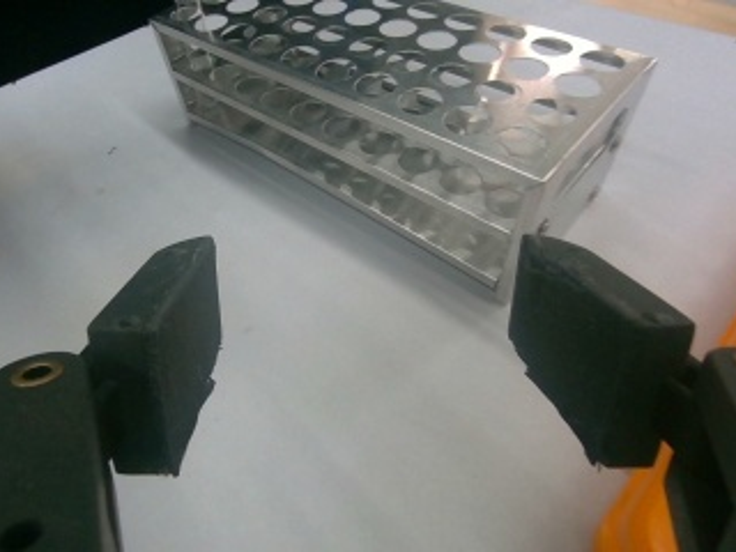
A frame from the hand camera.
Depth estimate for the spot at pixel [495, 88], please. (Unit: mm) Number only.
213
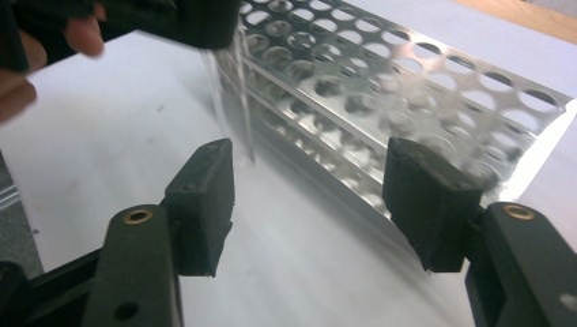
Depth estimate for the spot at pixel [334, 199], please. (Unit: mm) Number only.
217
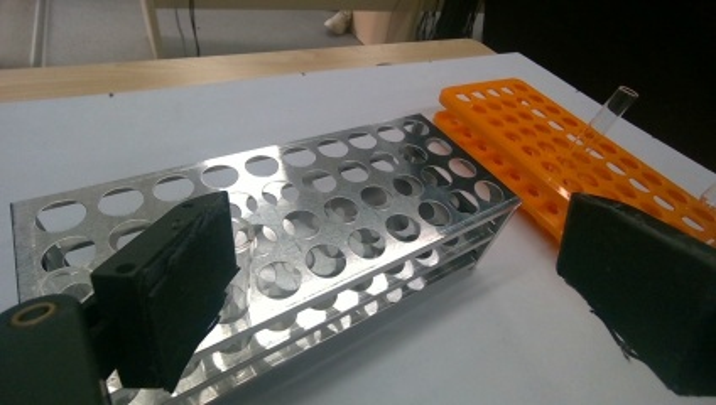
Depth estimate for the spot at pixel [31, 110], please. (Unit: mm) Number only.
311
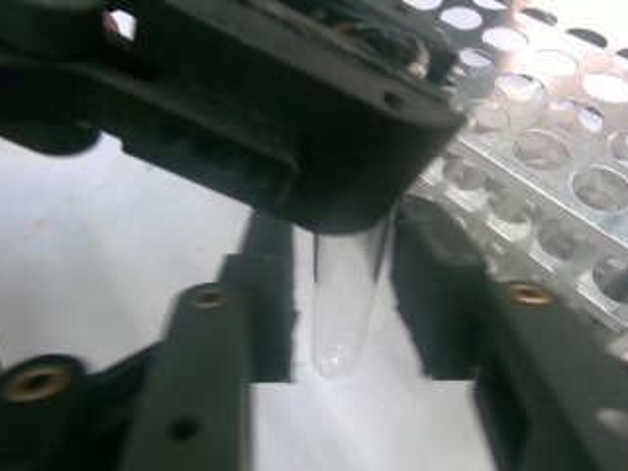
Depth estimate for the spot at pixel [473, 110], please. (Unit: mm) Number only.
160
